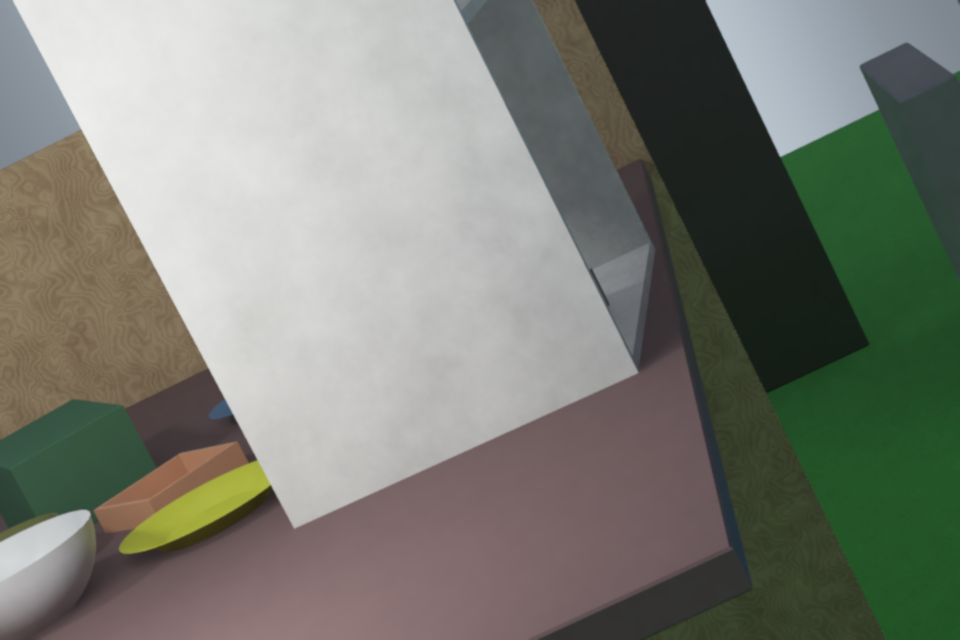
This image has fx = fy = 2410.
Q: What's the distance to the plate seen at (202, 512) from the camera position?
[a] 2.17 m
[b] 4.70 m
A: a
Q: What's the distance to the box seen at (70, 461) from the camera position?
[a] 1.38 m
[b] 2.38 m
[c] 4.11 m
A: b
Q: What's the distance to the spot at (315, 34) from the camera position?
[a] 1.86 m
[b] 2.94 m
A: a
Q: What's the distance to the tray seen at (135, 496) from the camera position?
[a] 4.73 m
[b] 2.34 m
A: b
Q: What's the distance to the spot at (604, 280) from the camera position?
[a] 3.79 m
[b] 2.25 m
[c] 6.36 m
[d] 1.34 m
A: b
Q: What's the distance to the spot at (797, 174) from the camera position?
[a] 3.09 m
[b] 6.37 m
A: b
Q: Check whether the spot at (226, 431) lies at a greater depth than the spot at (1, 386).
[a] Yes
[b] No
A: b
